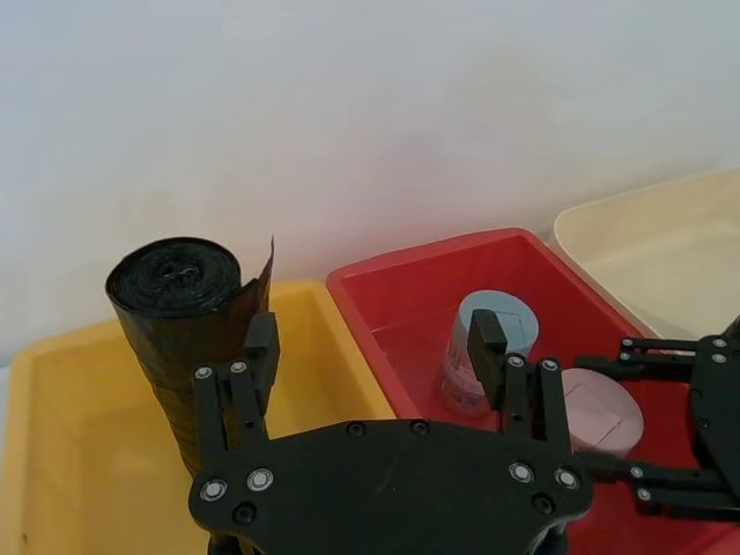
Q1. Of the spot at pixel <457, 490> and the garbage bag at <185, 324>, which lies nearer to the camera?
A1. the spot at pixel <457, 490>

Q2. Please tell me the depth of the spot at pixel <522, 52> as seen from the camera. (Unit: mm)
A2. 327 mm

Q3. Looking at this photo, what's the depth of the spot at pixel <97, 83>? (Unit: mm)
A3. 222 mm

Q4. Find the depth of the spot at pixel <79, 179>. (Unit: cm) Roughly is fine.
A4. 25 cm

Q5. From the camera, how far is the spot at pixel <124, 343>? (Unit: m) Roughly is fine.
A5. 0.28 m

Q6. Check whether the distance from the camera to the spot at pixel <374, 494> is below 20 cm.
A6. yes

